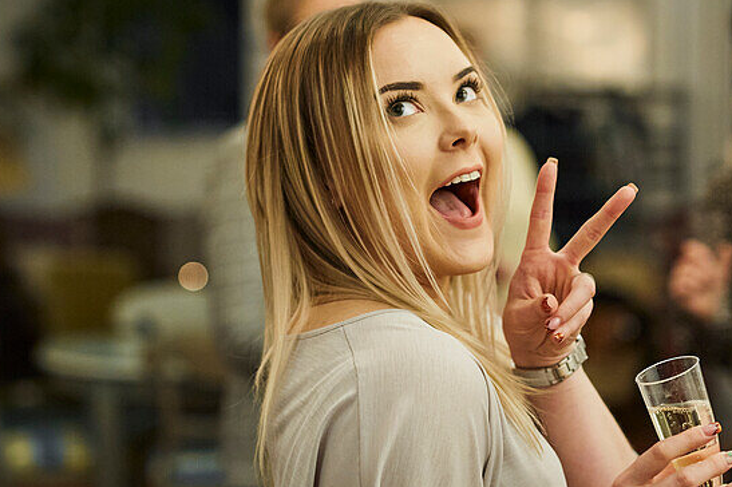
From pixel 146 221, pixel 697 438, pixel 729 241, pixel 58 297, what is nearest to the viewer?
pixel 697 438

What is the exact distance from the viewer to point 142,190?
812 centimetres

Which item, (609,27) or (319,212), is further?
(609,27)

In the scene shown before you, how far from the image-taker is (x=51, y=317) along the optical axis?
5819 mm

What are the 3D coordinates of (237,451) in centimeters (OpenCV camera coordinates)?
(-18, 29, 184)

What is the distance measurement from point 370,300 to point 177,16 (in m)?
6.71

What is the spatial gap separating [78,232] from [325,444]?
7162mm

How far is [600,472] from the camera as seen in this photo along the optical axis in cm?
101

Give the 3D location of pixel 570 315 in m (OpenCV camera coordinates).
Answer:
(0.15, 0.05, 0.94)

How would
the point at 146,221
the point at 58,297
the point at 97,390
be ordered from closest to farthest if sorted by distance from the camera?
the point at 97,390
the point at 58,297
the point at 146,221

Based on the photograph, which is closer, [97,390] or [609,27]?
[97,390]

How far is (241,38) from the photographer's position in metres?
8.08

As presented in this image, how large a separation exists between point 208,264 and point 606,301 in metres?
3.75

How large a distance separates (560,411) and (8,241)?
21.7 feet

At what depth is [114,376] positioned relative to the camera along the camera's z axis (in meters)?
3.82

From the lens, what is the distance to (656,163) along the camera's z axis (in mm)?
7075

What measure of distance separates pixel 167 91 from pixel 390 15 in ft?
21.4

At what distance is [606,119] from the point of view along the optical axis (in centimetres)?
687

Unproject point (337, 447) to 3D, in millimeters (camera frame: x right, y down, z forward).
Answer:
(-18, 136, 874)

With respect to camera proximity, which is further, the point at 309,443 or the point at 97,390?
the point at 97,390

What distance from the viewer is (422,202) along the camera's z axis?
0.93 m

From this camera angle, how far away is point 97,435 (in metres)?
4.03

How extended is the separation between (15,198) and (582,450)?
23.1 feet
